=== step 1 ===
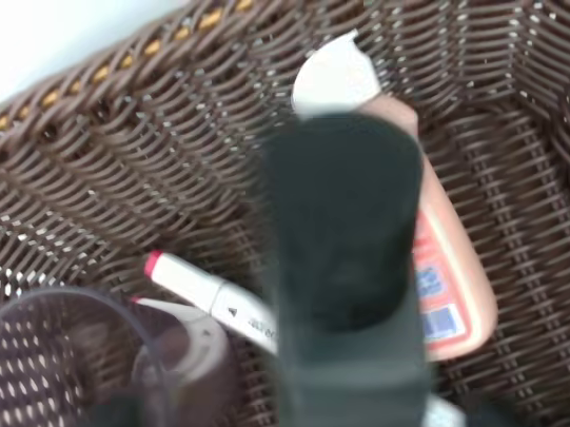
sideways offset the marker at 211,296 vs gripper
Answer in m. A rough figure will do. left by 0.03
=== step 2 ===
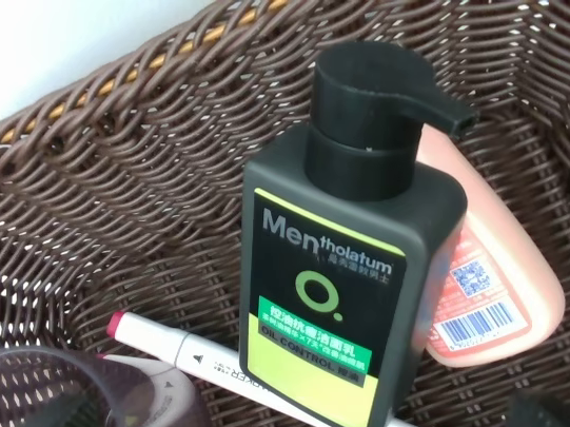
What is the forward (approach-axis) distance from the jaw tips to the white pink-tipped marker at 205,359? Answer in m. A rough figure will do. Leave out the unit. 0.13
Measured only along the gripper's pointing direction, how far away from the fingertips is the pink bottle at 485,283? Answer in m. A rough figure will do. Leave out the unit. 0.09
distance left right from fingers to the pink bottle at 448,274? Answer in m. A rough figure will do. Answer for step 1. right by 0.05
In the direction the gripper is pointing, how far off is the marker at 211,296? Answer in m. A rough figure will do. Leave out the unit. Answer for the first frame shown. 0.14
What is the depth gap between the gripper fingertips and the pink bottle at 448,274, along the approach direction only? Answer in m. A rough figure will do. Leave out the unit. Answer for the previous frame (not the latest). 0.10
